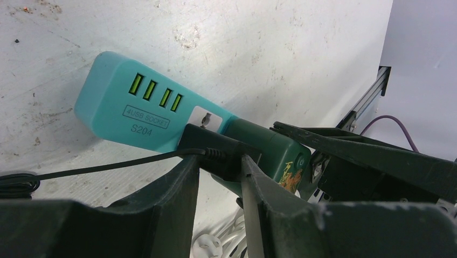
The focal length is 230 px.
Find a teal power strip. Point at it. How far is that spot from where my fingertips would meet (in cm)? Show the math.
Where the fingertips would meet: pixel (219, 158), depth ~ 14.9 cm
Teal power strip: pixel (135, 107), depth ~ 13.9 cm
Ahead = object depth - fingertip depth = 13.9 - 14.9 = -1.0 cm
Right of the fingertips ~ -5.0 cm
Down from the fingertips ~ -3.1 cm
Total distance = sqrt(ahead**2 + right**2 + down**2) = sqrt((-1.0)**2 + (-5.0)**2 + (-3.1)**2) = 6.0 cm
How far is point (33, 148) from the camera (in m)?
0.135
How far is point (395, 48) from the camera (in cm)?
59.0
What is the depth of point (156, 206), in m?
0.068
